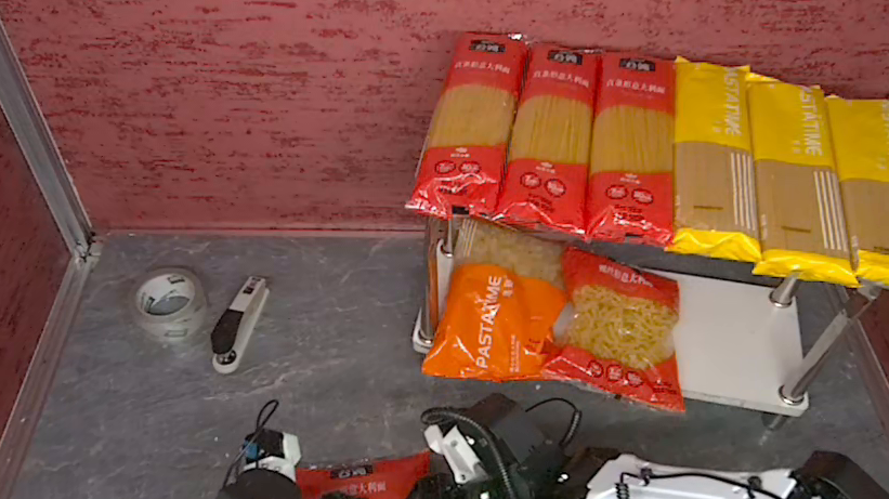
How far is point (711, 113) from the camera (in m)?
0.839
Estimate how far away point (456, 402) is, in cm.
104.2
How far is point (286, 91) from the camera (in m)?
1.057
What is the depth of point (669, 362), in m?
0.983
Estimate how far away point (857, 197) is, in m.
0.762
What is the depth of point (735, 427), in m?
1.020
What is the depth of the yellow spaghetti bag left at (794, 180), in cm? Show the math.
Edges: (750, 183), (839, 177)
Physical size ≈ 8.6 cm
Size in the image = √((839 - 750)² + (183 - 177)²) = 89 px
Focal length ≈ 780 px
Depth = focal length · physical size / size in the image = 780 · 8.6 / 89 = 75.4 cm
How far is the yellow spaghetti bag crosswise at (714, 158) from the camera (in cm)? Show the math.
Edges: (675, 156), (754, 160)
Physical size ≈ 7.7 cm
Size in the image = √((754 - 675)² + (160 - 156)²) = 79 px
Depth = focal length · physical size / size in the image = 780 · 7.7 / 79 = 76.0 cm
